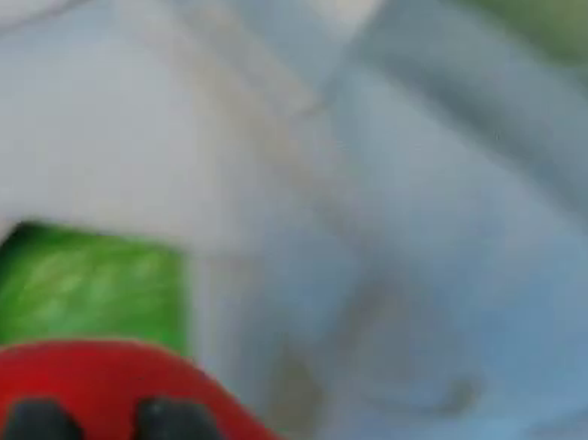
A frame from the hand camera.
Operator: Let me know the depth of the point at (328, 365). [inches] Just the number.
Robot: 12
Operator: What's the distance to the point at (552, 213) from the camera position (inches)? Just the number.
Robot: 12
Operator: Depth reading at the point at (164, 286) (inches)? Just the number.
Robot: 12
